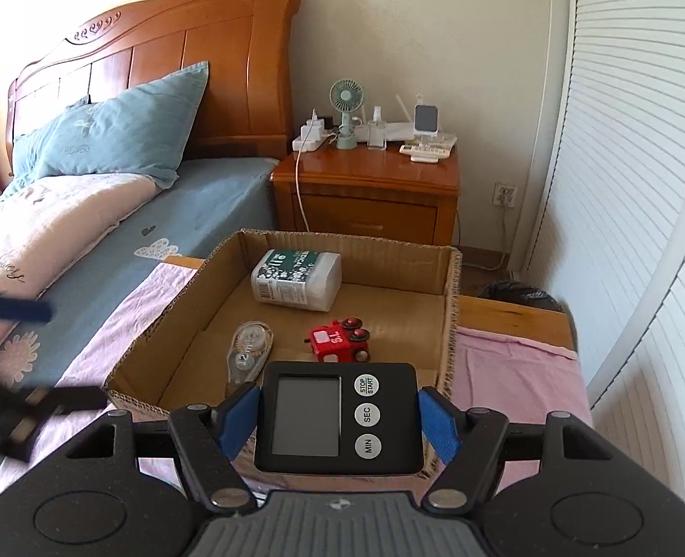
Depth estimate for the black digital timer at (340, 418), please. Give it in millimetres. 115 millimeters
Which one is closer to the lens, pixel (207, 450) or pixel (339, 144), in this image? Pixel (207, 450)
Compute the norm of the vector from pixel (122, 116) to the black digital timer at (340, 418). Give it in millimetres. 1151 millimeters
